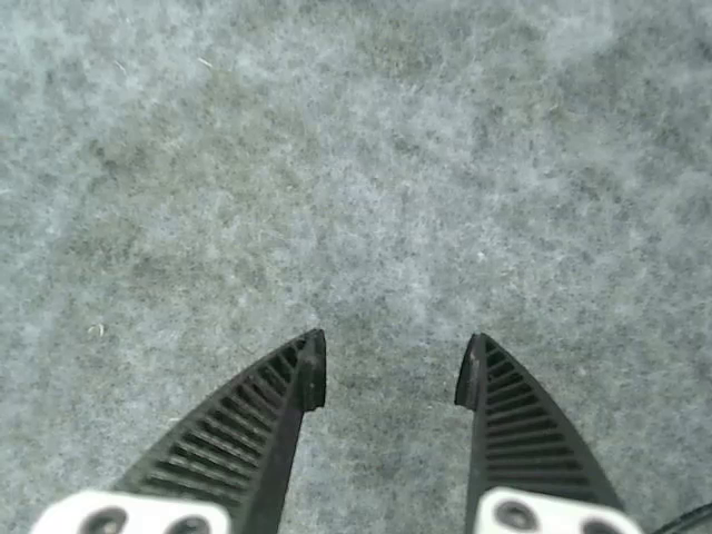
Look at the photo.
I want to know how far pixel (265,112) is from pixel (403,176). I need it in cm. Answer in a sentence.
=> My estimate is 4.3 cm.
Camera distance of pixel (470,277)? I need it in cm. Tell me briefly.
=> Somewhere near 13.8 cm.
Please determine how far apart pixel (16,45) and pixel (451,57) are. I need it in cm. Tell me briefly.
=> 12.5 cm or so.
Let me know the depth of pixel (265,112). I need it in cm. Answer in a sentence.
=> Pixel (265,112) sits about 14.3 cm away.
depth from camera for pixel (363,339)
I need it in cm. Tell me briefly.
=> Close to 13.6 cm.
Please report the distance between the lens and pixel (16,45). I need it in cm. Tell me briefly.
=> 14.4 cm, roughly.
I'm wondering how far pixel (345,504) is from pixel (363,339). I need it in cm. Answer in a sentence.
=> I'd say 4.3 cm.
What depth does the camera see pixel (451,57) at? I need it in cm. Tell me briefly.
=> Maybe 14.4 cm.
